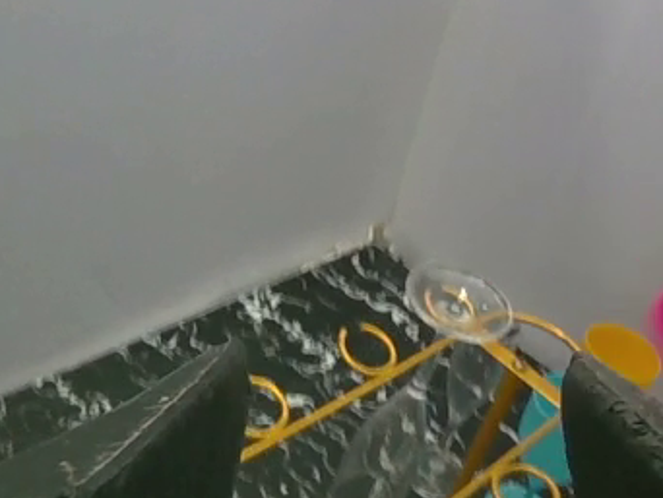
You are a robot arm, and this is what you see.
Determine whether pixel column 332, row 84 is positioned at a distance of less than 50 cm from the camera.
no
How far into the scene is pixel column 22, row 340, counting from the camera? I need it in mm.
about 794 mm
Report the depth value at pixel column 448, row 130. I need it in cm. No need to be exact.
about 106 cm
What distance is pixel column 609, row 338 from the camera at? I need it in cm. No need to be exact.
about 79 cm
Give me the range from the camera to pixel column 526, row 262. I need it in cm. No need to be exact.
about 101 cm
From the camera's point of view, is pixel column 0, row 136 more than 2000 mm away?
no
